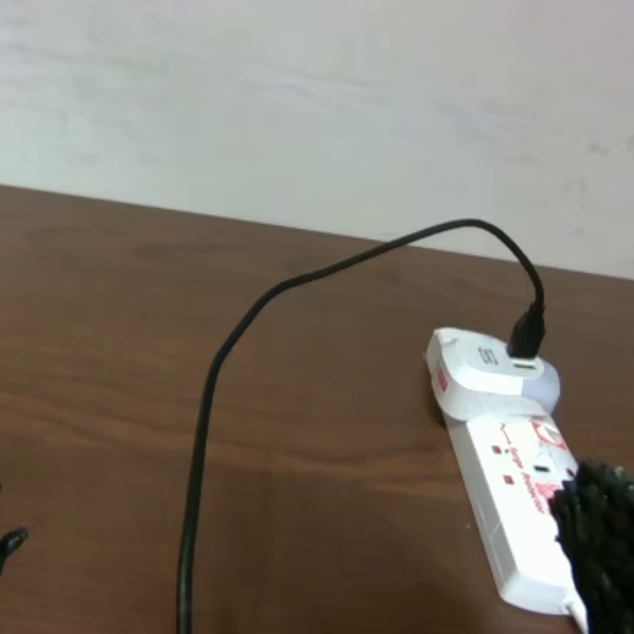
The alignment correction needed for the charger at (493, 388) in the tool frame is 12.9 centimetres to the right and 10.1 centimetres down.
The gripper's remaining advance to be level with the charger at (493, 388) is 20.6 centimetres.
